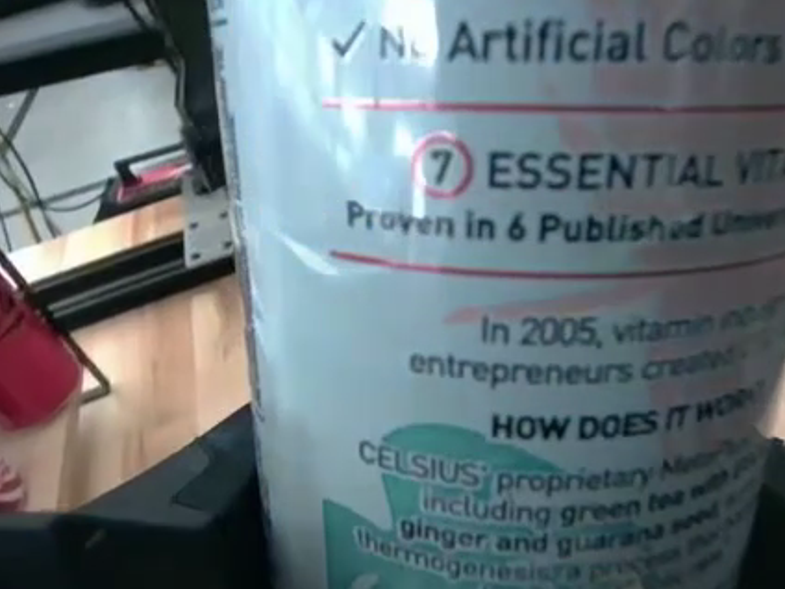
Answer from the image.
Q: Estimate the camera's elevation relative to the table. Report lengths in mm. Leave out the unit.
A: 335
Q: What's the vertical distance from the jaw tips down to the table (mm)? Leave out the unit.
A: 245
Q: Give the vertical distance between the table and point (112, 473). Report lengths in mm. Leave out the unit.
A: 0
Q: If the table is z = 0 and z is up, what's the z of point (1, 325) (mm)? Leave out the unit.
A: 123
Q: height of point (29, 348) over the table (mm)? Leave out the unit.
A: 98
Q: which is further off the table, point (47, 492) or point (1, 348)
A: point (1, 348)
